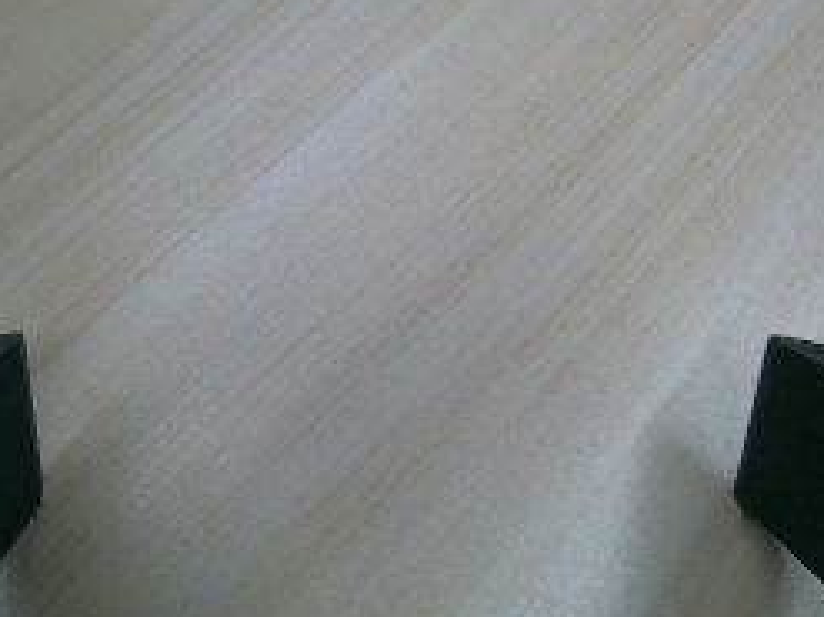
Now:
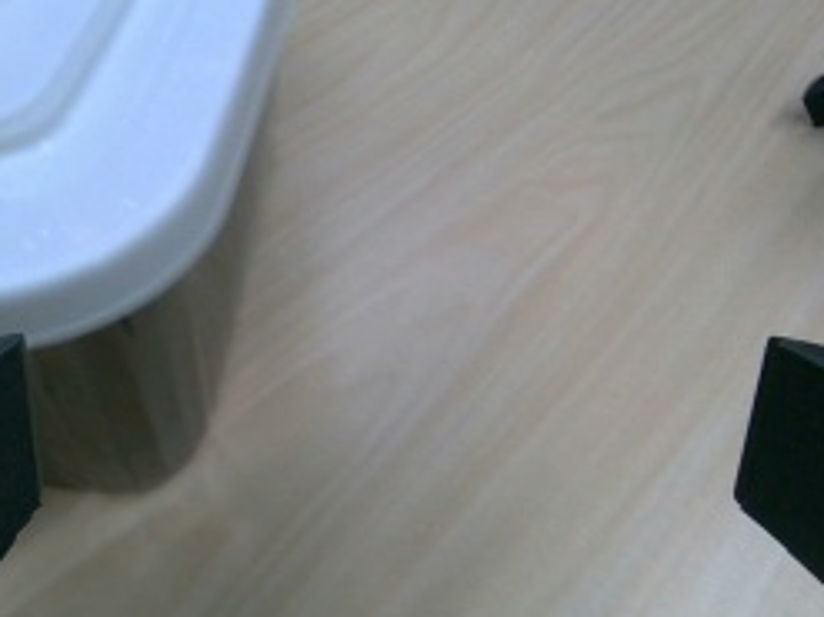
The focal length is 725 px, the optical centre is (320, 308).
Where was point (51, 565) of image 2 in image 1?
out of view
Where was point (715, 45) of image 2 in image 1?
out of view
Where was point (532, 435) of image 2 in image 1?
[443, 18]
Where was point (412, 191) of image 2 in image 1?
out of view
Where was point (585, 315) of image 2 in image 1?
out of view
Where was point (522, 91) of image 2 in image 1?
out of view
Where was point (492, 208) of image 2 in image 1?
out of view
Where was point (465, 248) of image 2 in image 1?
out of view
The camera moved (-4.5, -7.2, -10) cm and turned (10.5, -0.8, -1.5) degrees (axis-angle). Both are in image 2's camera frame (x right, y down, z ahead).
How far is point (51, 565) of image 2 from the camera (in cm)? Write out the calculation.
In image 1: out of view, so can't triangulate
Estimated depth ~ 21.8 cm
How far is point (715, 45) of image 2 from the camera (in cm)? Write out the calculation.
In image 1: out of view, so can't triangulate
Estimated depth ~ 38.9 cm
